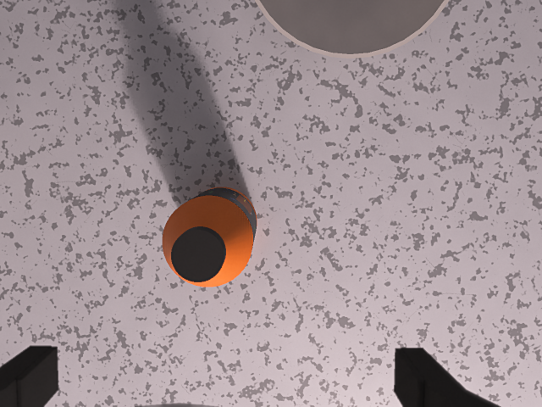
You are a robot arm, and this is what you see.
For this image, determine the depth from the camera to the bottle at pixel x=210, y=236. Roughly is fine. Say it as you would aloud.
Thirty centimetres
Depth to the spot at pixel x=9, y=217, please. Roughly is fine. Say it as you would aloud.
Forty-four centimetres
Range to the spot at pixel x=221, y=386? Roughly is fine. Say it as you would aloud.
Forty-six centimetres
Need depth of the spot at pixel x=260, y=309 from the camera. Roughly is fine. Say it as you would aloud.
Forty-five centimetres
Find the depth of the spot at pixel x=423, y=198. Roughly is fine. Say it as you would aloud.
Forty-four centimetres
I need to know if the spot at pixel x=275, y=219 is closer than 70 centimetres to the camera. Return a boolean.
True
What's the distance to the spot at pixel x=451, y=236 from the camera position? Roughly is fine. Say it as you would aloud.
Forty-four centimetres
